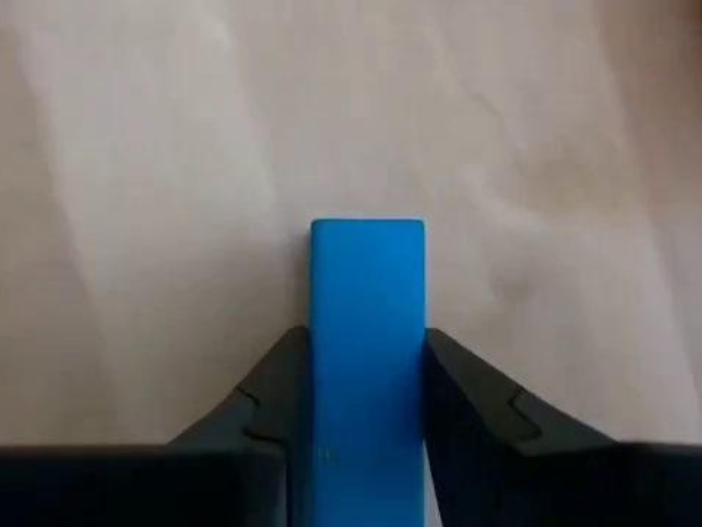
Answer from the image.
Q1. which one is more distant the spot at x=677, y=54 or the small blue wooden block at pixel x=369, y=337
(a) the small blue wooden block at pixel x=369, y=337
(b) the spot at x=677, y=54
A1. b

Q2. which one is more distant the spot at x=372, y=281 or the spot at x=464, y=46
(a) the spot at x=464, y=46
(b) the spot at x=372, y=281
A2. a

Q3. How far does the camera sit from the spot at x=69, y=354?
(a) 0.097 meters
(b) 0.060 meters
(c) 0.037 meters
A3. a

Q4. Camera distance of the spot at x=356, y=483?
(a) 0.155 meters
(b) 0.089 meters
(c) 0.470 meters
(d) 0.270 meters
A4. b

Q5. How far into the scene is the spot at x=53, y=191, counting from the camera?
(a) 0.098 meters
(b) 0.056 meters
A5. a

Q6. how about the spot at x=127, y=100, is it farther than 0.05 meters from the camera
(a) Yes
(b) No
A6. a

